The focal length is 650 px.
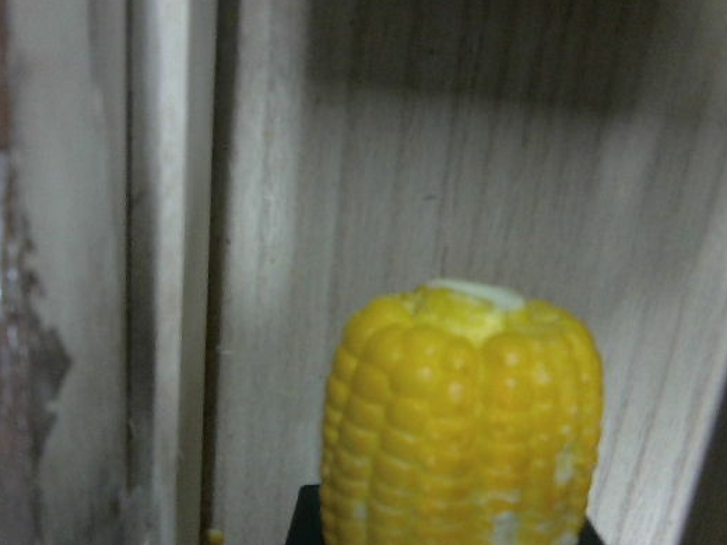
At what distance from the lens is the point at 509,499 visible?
0.104 m

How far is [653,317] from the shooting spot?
0.577ft

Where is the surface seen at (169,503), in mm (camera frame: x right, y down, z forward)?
(-44, 52, 146)

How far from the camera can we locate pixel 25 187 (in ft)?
0.269

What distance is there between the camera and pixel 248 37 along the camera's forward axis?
149mm

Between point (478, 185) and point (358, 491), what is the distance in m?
0.085

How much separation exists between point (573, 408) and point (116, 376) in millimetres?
79

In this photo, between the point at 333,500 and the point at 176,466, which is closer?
the point at 333,500

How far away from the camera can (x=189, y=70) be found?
0.397 ft

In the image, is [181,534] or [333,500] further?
[181,534]

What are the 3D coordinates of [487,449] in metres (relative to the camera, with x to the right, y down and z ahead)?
(0.020, 0.028, 0.102)

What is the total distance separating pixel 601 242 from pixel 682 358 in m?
0.044

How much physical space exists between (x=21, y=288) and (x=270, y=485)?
118mm

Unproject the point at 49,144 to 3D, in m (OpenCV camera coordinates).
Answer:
(-0.041, -0.017, 0.086)

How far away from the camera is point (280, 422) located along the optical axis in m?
0.179

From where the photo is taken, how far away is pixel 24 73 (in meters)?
0.079

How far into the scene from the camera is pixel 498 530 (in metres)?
0.106

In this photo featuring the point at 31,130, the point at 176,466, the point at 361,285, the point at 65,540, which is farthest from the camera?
the point at 361,285

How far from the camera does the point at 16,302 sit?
3.30 inches

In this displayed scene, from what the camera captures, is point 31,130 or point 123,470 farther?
point 123,470

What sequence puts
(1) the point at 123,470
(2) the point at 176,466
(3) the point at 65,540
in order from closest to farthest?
(3) the point at 65,540 < (1) the point at 123,470 < (2) the point at 176,466

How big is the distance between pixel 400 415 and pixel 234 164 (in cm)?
8.2
